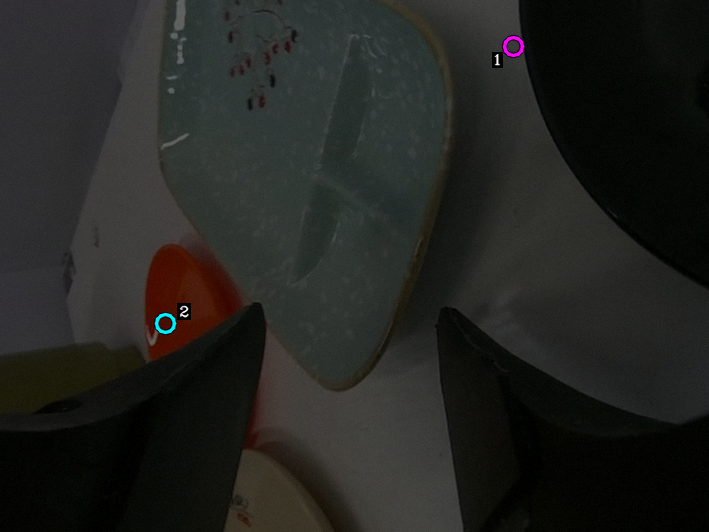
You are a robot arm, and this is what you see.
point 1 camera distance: 14 cm
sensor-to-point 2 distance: 37 cm
